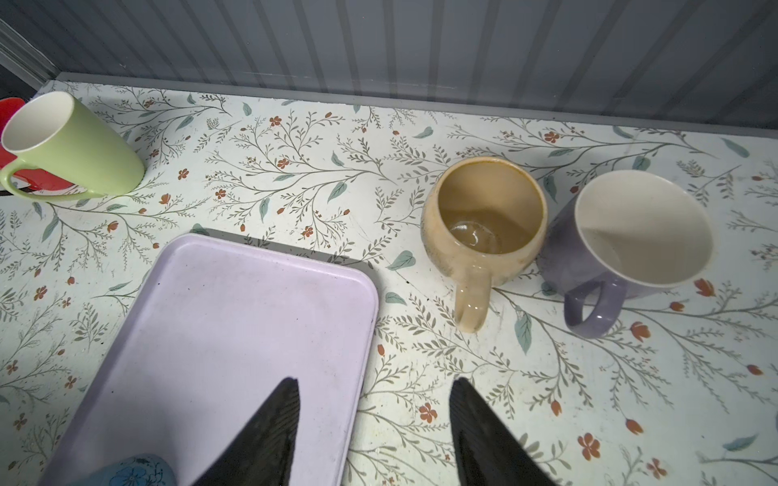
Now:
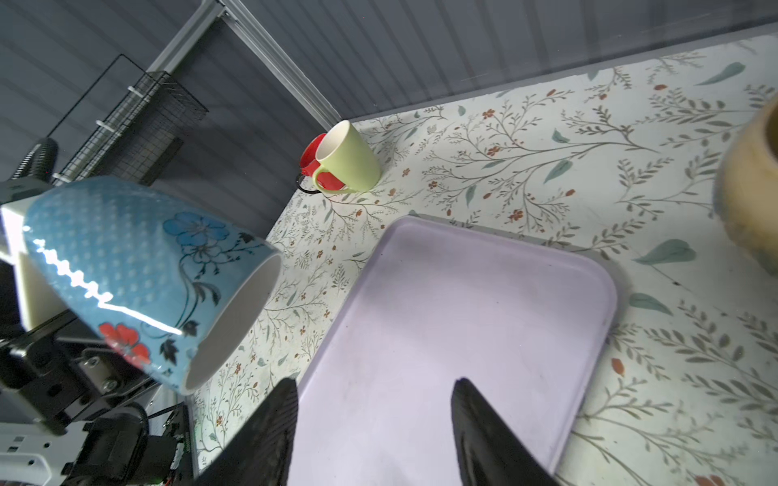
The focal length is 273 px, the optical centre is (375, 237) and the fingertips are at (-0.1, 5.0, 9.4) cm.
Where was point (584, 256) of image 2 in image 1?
[357, 270]
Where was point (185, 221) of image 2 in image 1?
out of view
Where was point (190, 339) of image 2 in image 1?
out of view
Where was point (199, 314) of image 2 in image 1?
out of view
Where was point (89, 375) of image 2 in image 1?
out of view
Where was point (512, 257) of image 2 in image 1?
[306, 274]
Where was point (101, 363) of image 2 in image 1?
out of view
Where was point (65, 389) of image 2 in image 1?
out of view
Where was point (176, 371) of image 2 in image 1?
out of view
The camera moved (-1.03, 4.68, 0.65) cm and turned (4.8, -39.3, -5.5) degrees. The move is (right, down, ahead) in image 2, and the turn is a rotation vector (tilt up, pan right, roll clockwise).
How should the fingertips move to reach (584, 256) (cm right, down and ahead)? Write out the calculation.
Same point in image 1: (357, 270)
Lens distortion: small
Without the rotation = (357, 270) rotated by (-4.8, 39.3, 5.5) degrees = (565, 313)
Parallax in y = 313 - 256 = 57 px
Pixels from centre = 313 - 237 = 76 px
Depth = (focal length * move down - pixels from centre * move ahead) / parallax = (273 * 4.68 - 76 * 0.65) / 57 = (1277.64 - 49.4) / 57 = 1228.24 / 57 = 21.5 cm
Right of the camera = (x - centre x) * depth / focal length = (584 - 375) * 21.5 / 273 = 16.5 cm
Down from the camera = (y - centre y) * depth / focal length = (256 - 237) * 21.5 / 273 = 1.5 cm
Offset = (right, down, depth) - fingertips = (16.5, 1.5, 21.5) - (-0.1, 5.0, 9.4) = (16.6, -3.5, 12.1) cm
Would the fingertips close on that exact spot? no
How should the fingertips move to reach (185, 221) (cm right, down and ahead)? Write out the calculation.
Same point in image 1: out of view, so can't triangulate
Estimated depth ≈ 13.4 cm
Right of the camera = (x - centre x) * depth / focal length = (185 - 375) * 13.4 / 273 = -9.3 cm
Down from the camera = (y - centre y) * depth / focal length = (221 - 237) * 13.4 / 273 = -0.8 cm
Offset = (right, down, depth) - fingertips = (-9.3, -0.8, 13.4) - (-0.1, 5.0, 9.4) = (-9.2, -5.8, 4.0) cm
Would the fingertips close on that exact spot? no
